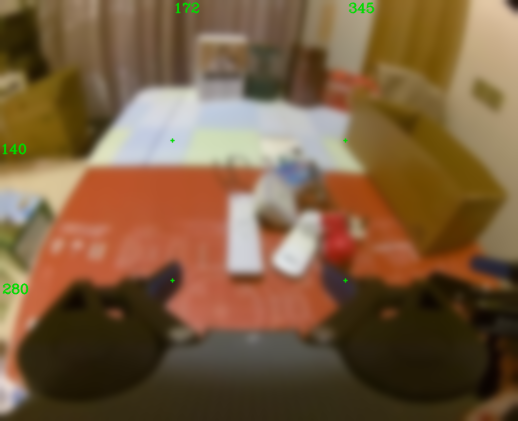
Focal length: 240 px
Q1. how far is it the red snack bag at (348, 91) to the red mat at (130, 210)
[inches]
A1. 27

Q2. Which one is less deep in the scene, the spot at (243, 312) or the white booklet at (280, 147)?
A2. spot at (243, 312)

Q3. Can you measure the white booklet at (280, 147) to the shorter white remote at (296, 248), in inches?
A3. 10

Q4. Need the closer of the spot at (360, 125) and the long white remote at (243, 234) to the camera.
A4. long white remote at (243, 234)

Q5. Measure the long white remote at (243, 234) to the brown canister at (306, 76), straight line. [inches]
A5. 21

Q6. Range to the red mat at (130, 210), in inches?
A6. 13

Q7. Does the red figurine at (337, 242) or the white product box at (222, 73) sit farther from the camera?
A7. white product box

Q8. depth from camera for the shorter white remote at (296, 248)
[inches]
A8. 12

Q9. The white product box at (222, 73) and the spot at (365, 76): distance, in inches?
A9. 21

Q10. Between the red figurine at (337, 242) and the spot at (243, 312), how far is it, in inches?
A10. 5

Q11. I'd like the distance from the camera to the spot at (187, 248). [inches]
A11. 12

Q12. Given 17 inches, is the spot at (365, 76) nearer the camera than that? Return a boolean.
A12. False

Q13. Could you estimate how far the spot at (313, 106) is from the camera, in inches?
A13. 26

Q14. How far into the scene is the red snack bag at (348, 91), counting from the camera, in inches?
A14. 26

